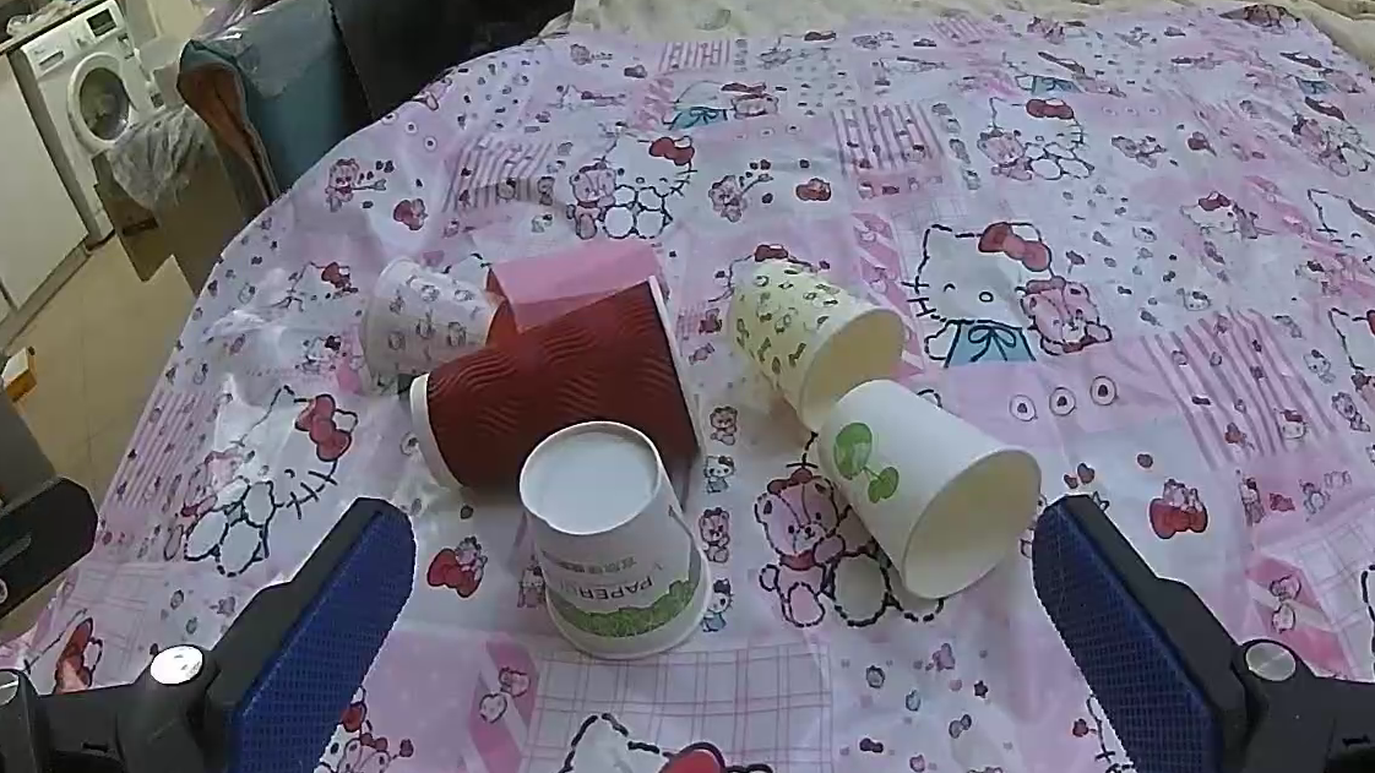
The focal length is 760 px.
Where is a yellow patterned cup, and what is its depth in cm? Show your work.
Position in the image: (809, 327)
Edges: (757, 368), (849, 293)
Span in the image = √((849 − 757)² + (368 − 293)²) = 119 px
Real span ≈ 5.7 cm
Distance from the camera = focal length × real span ÷ span in the image = 760 × 5.7 ÷ 119 = 36.4 cm
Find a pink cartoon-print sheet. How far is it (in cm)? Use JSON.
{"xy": [1183, 235], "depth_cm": 43.1}
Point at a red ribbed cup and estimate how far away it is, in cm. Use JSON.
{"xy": [558, 401], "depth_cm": 32.3}
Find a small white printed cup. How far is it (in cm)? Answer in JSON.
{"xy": [423, 315], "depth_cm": 39.1}
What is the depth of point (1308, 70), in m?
0.624
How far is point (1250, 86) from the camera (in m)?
0.608
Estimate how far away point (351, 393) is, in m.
0.419
